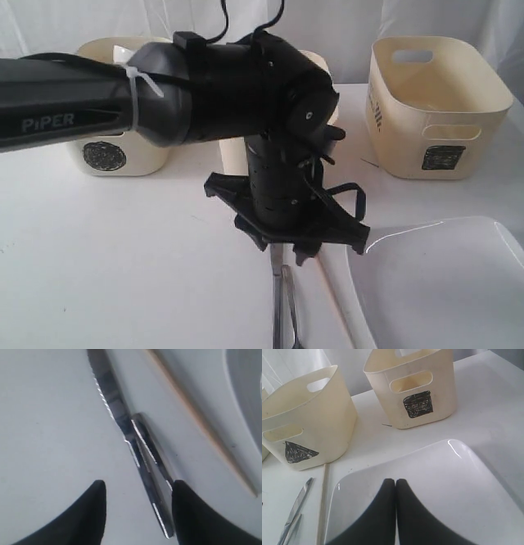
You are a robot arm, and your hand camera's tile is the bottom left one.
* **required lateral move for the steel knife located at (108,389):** left
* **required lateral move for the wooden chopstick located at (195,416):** right
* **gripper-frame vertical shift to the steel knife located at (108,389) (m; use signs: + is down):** -0.042
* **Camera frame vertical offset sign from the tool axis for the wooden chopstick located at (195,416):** up
